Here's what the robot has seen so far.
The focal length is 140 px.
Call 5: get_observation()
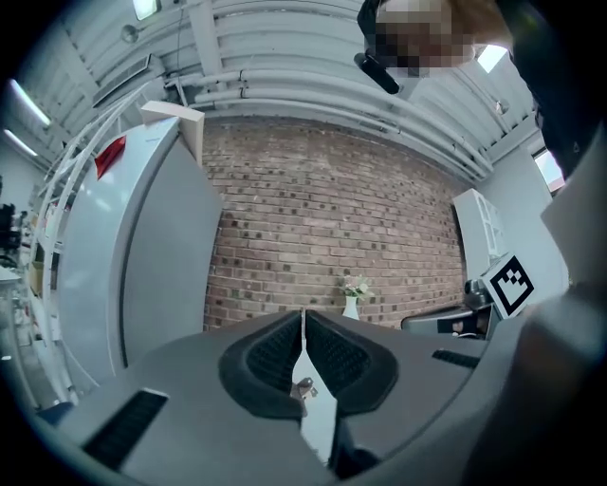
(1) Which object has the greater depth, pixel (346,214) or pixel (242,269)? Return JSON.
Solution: {"estimate": "pixel (346,214)"}
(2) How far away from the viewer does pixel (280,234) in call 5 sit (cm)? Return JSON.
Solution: {"estimate_cm": 88.7}
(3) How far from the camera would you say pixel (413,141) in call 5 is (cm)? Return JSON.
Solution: {"estimate_cm": 122.7}
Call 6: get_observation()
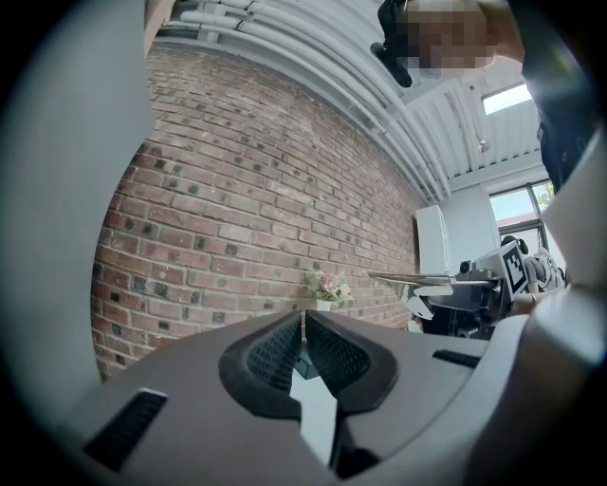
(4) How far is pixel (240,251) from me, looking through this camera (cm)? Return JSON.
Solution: {"estimate_cm": 49.6}
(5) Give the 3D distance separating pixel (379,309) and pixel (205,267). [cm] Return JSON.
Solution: {"estimate_cm": 109.0}
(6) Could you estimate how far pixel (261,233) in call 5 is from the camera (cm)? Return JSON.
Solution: {"estimate_cm": 87.3}
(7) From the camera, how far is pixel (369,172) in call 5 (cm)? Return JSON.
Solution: {"estimate_cm": 113.1}
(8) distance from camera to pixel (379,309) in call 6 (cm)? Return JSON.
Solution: {"estimate_cm": 91.7}
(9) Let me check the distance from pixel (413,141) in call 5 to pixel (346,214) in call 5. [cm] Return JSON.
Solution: {"estimate_cm": 140.9}
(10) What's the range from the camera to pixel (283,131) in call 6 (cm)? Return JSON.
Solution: {"estimate_cm": 67.9}
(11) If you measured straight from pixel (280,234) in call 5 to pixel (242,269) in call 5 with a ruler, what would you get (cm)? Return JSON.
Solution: {"estimate_cm": 31.1}
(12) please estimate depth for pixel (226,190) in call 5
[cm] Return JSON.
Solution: {"estimate_cm": 91.4}
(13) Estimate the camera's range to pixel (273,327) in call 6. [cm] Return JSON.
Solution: {"estimate_cm": 7.3}
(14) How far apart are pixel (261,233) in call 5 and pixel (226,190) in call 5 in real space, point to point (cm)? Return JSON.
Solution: {"estimate_cm": 41.9}
